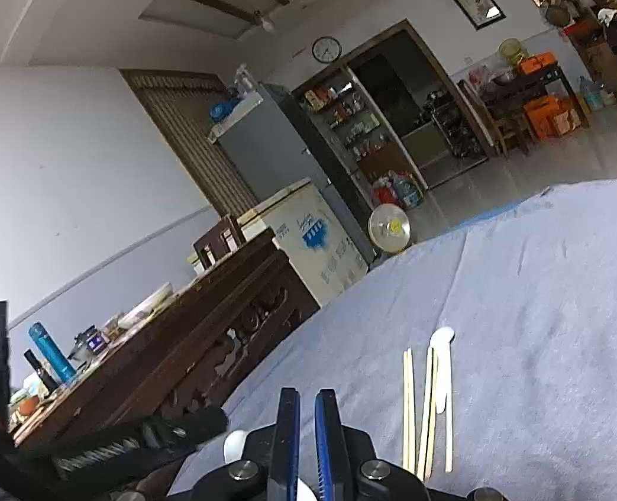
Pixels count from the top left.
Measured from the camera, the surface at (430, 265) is 0.63 metres away.
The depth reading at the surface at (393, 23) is 3.74 metres.
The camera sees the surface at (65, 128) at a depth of 1.78 metres.
